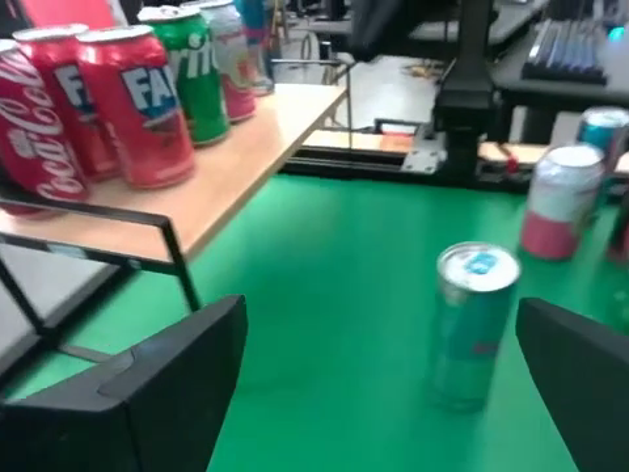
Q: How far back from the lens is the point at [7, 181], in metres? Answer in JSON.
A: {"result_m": 0.327}
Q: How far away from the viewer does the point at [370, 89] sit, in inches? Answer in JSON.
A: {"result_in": 131.6}
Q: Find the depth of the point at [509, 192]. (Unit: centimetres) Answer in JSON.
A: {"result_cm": 60.1}
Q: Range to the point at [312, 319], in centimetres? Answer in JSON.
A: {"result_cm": 43.8}
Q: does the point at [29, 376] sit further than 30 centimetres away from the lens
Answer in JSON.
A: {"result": true}
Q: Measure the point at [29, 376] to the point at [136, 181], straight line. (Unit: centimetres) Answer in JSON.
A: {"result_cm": 22.0}
